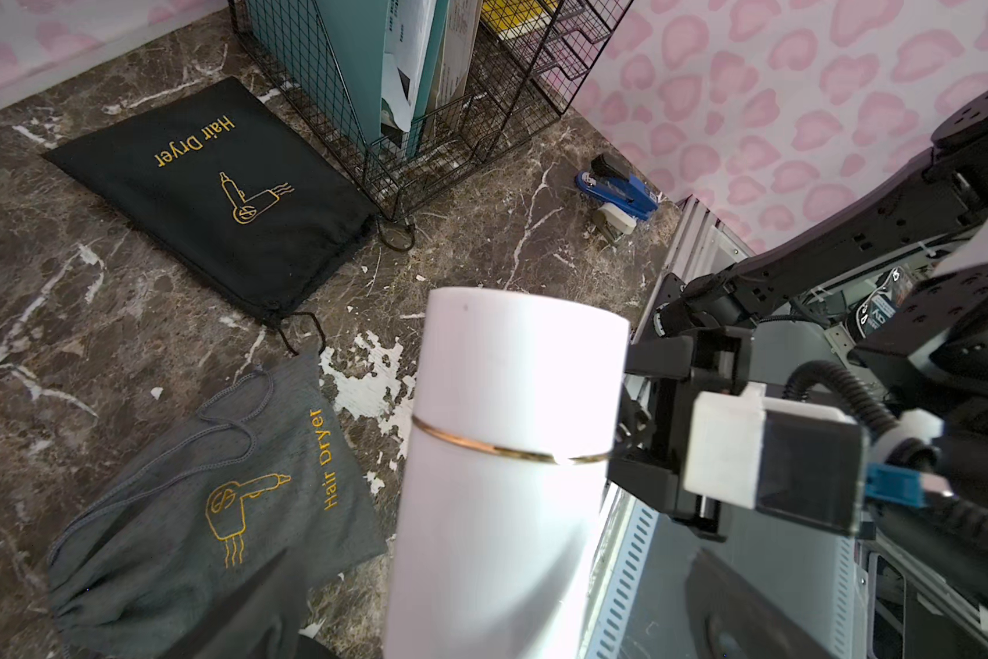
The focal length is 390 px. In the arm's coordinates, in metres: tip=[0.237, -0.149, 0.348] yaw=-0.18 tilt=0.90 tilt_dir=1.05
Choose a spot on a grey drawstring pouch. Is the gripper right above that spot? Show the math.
Grey drawstring pouch: pixel (247, 484)
Spot straight below the gripper: (479, 560)
Offset right in the picture ≈ -0.095 m
Offset up in the picture ≈ 0.027 m
Picture right, in the arm's axes = (cos(yaw), sin(yaw)) = (cos(-0.18), sin(-0.18)) = (0.984, -0.179)
Picture up, in the arm's axes = (-sin(yaw), cos(yaw)) = (0.179, 0.984)
Move = offset right × picture right + offset up × picture up = -0.095 × (0.984, -0.179) + 0.027 × (0.179, 0.984) = (-0.089, 0.044) m
Goal = tip + move = (0.237, -0.149) + (-0.089, 0.044) = (0.148, -0.105) m
Distance to move = √((-0.089)² + 0.044²) = 0.099 m
Lined up (within 0.02 m)? 0.099 ≥ 0.02, so no
